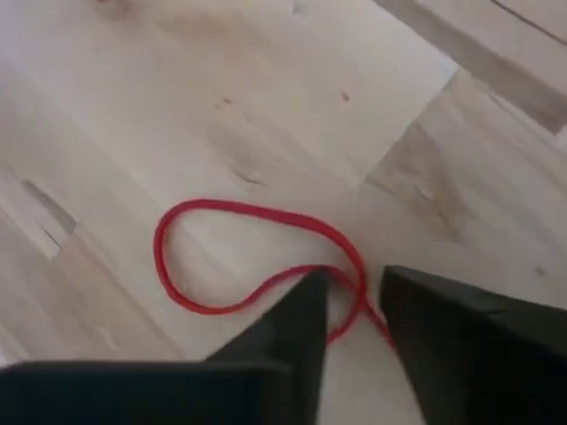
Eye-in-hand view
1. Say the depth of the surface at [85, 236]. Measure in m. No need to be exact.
0.10m
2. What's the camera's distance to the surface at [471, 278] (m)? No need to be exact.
0.08m
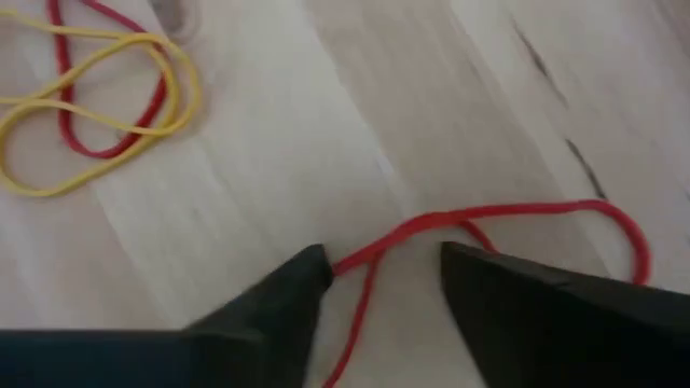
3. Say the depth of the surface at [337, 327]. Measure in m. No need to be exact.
0.10m
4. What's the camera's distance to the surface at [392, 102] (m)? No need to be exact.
0.10m
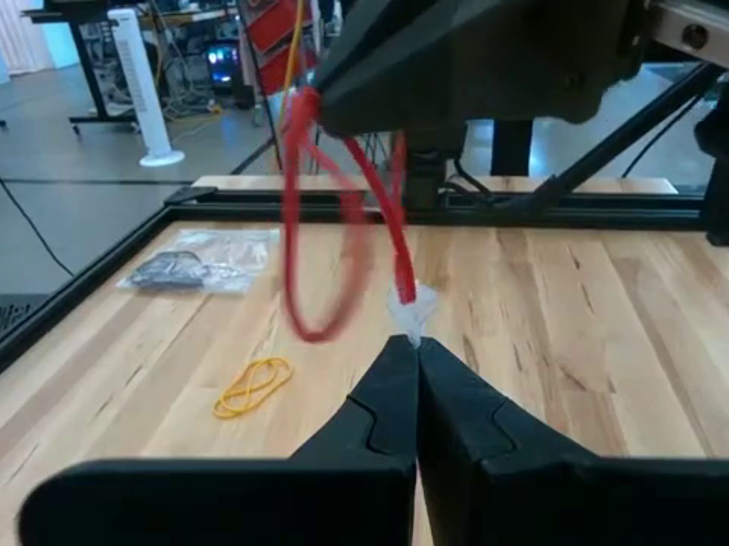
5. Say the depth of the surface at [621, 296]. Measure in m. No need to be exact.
0.50m
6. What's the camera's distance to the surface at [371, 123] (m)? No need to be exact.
0.13m
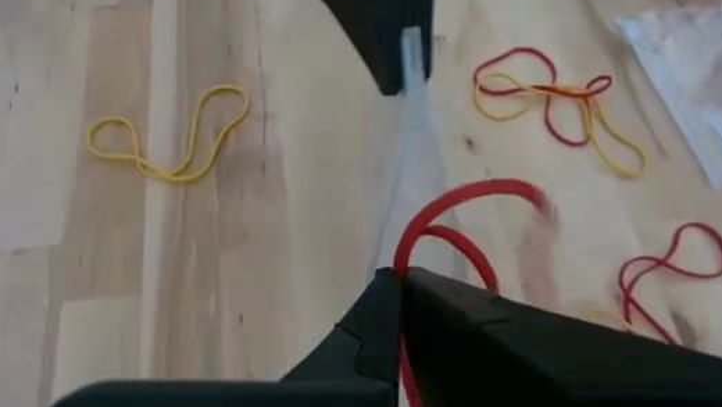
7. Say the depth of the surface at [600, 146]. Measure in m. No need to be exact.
0.32m
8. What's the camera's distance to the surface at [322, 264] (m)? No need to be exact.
0.27m
